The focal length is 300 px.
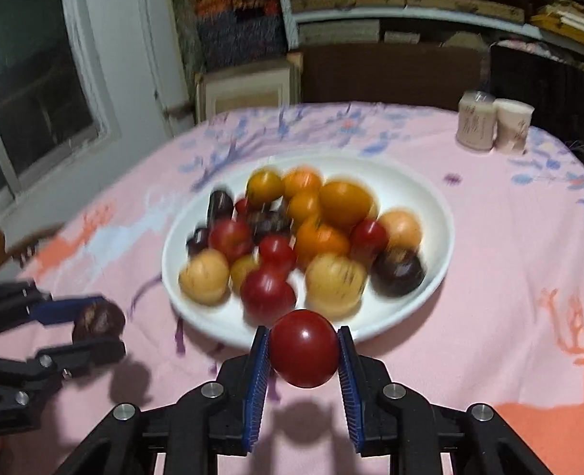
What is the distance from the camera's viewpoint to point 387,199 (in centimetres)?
29.6

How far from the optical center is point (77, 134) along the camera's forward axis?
3.620ft

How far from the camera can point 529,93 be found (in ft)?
2.628

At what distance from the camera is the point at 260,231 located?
262 mm

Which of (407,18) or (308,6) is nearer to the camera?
(407,18)

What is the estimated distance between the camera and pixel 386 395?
7.2cm

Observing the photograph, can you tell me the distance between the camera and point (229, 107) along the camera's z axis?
4.800 feet

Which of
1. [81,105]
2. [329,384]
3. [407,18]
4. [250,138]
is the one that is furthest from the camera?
[81,105]

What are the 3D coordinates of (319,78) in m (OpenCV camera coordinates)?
(0.121, -0.762, 1.269)

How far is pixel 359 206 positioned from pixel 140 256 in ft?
0.804

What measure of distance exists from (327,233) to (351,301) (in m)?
0.056

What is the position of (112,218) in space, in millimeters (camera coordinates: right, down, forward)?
(-269, -34, 385)

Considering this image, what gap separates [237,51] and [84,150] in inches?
38.24

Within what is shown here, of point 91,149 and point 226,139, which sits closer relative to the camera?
point 226,139

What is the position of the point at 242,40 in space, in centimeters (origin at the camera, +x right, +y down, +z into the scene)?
(-28.6, -110.5, 137.6)

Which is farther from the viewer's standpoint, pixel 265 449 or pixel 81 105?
pixel 81 105

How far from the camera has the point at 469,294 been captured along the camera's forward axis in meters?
0.199

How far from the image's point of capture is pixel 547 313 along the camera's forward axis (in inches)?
5.96

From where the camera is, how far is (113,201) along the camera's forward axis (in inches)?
16.86

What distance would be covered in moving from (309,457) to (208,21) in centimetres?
193.4

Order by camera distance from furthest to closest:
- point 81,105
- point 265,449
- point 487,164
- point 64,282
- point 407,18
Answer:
point 81,105 → point 407,18 → point 487,164 → point 64,282 → point 265,449

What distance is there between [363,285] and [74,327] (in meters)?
0.194

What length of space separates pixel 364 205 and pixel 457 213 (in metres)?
0.143
